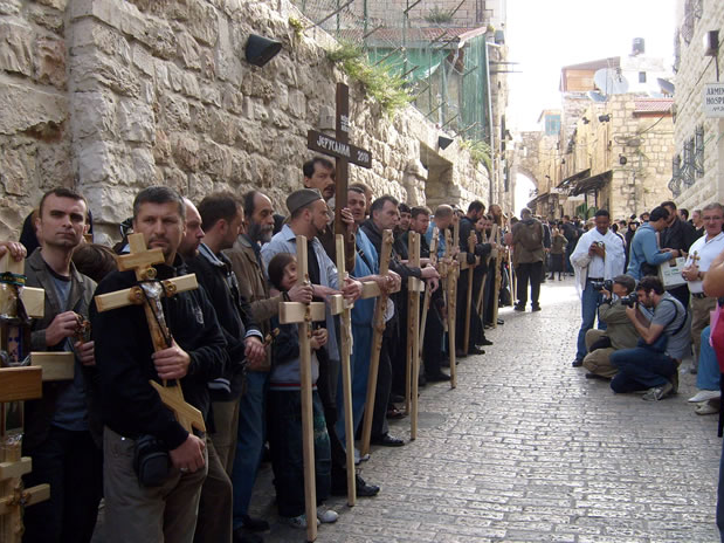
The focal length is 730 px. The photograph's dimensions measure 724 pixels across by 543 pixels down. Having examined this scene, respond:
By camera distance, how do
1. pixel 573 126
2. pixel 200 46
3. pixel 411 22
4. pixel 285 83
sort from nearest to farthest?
pixel 200 46
pixel 285 83
pixel 411 22
pixel 573 126

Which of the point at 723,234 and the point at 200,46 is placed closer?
the point at 200,46

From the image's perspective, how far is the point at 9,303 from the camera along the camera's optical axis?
2.70 m

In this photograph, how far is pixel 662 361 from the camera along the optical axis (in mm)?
7328

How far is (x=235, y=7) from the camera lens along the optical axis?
21.9 ft

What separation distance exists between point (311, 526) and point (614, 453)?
266cm

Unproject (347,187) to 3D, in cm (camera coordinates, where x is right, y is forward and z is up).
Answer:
(-11, 585, 67)

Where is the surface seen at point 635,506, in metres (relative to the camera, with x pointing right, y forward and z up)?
(1.63, 4.41, -1.40)

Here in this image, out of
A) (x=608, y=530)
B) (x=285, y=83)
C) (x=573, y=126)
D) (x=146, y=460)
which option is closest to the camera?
(x=146, y=460)

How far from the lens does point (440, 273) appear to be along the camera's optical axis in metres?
7.44

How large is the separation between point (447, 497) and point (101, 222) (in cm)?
285

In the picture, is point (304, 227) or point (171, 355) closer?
point (171, 355)

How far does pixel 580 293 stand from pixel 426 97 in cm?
708

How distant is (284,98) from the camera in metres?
7.65

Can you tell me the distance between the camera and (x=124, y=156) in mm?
5020

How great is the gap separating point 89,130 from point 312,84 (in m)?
3.97

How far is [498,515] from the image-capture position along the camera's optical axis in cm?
427

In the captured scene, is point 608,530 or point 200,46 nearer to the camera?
point 608,530

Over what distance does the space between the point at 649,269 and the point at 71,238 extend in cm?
778

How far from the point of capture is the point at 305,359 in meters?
3.85

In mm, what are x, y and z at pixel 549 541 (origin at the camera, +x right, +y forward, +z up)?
(993, 3916, -1431)

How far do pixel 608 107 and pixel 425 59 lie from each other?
18.2m

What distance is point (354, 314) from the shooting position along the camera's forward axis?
5359mm
